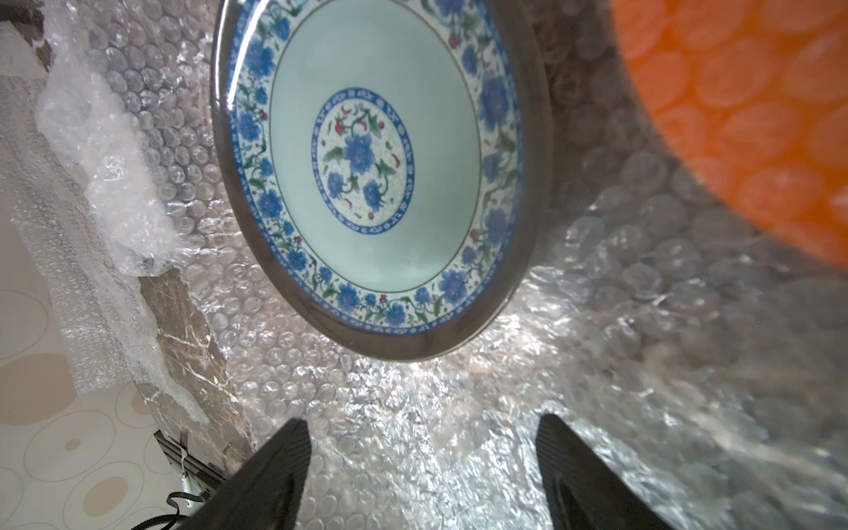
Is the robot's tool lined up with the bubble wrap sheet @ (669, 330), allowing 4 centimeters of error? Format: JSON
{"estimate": false}
